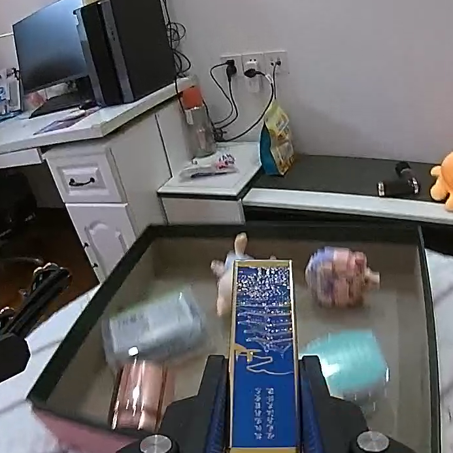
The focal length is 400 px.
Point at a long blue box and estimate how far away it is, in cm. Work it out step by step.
Position in the image: (265, 357)
Edge pixels: (229, 384), (298, 384)
Apparent size = 298 - 229 = 69 px
Actual size ~ 1.9 cm
Distance from the camera = focal length * actual size / apparent size = 400 * 1.9 / 69 = 11.0 cm
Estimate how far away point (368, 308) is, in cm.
35.3
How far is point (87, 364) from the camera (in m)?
0.32
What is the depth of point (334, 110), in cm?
130.2
